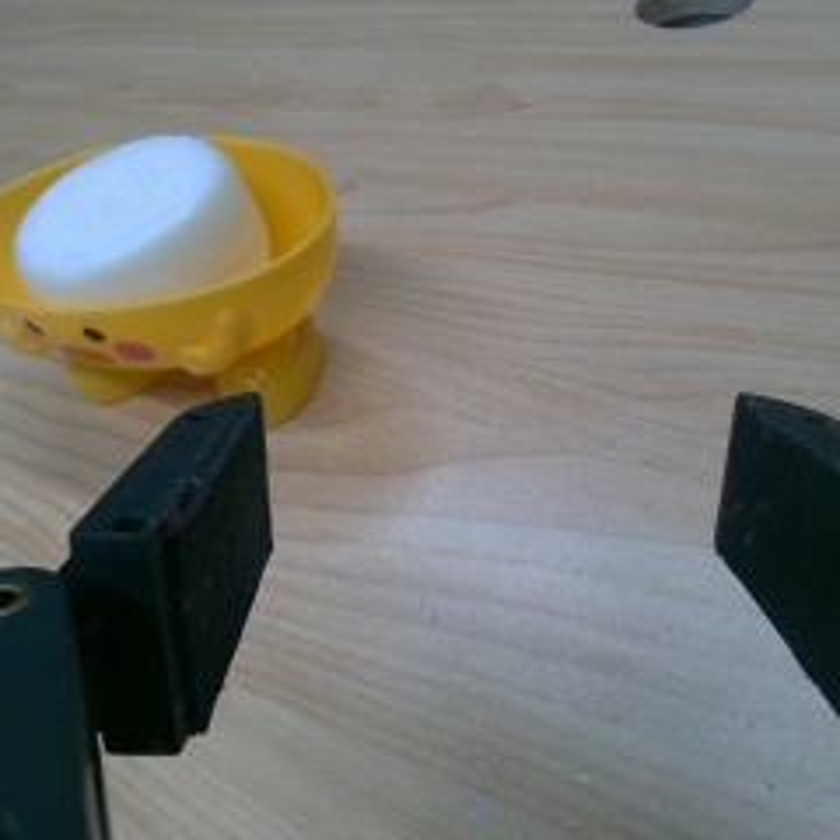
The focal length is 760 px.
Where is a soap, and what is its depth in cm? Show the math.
Position in the image: (138, 218)
Endpoints: (16, 265), (245, 188)
Span in the image = sqrt((245 - 16)**2 + (265 - 188)**2) = 242 px
Actual span ~ 6.3 cm
Distance from the camera = focal length * actual span / span in the image = 760 * 6.3 / 242 = 19.8 cm
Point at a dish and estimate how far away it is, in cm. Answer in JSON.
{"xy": [208, 330], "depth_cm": 18.7}
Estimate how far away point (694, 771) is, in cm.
14.4
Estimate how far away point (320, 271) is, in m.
0.193
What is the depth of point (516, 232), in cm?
25.7
